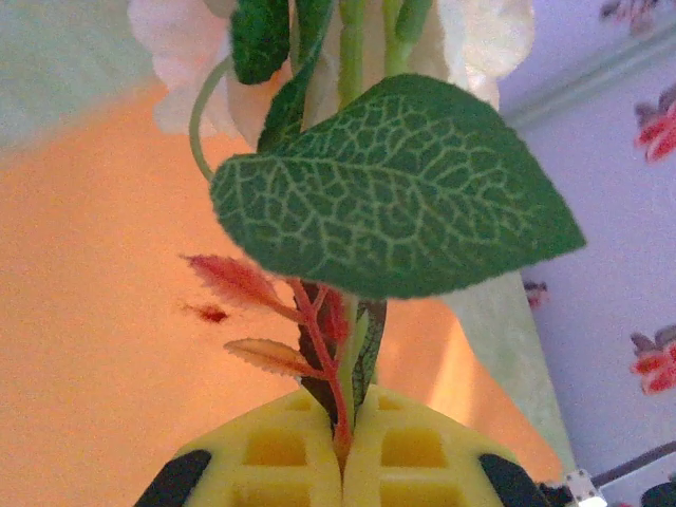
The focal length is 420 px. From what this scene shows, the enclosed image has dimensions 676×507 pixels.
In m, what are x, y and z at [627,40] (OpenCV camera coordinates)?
(0.332, -0.243, 0.471)

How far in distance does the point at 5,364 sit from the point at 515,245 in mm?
227

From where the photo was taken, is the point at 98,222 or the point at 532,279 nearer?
the point at 98,222

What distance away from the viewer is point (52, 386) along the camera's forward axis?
7.72 inches

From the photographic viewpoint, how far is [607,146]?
514 mm

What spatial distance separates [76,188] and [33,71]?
7.1 cm

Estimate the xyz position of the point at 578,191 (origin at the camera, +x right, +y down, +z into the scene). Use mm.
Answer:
(315, -81, 540)

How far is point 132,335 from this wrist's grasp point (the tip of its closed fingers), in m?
0.173

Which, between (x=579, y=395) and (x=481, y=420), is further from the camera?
(x=579, y=395)

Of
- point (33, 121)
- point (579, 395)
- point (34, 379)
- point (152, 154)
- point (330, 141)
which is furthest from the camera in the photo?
point (579, 395)

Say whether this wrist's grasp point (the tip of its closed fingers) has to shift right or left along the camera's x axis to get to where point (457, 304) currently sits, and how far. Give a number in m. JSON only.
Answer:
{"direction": "right", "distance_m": 0.124}

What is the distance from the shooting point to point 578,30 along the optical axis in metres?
0.438

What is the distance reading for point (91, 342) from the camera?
0.692 feet

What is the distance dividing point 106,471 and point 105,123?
0.193 meters

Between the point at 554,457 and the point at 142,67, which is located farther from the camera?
the point at 554,457

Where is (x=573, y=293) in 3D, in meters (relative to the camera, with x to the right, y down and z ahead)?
(0.313, 0.053, 0.548)

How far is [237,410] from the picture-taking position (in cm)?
25.1

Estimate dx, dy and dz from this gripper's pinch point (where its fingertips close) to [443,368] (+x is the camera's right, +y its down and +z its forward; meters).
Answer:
(0.097, 0.078, 0.293)

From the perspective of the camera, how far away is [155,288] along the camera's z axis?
239mm

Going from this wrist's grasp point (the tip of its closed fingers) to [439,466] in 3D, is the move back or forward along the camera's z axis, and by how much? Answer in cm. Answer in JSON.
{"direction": "back", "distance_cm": 3.1}

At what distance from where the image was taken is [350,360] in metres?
0.073

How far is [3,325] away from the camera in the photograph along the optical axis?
0.191 meters

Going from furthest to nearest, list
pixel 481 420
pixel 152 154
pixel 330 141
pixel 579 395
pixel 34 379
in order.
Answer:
pixel 579 395, pixel 481 420, pixel 152 154, pixel 34 379, pixel 330 141

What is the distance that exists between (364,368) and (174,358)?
18.9 centimetres

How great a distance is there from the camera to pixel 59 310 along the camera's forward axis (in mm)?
206

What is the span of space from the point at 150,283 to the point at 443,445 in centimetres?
21.3

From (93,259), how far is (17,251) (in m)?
0.033
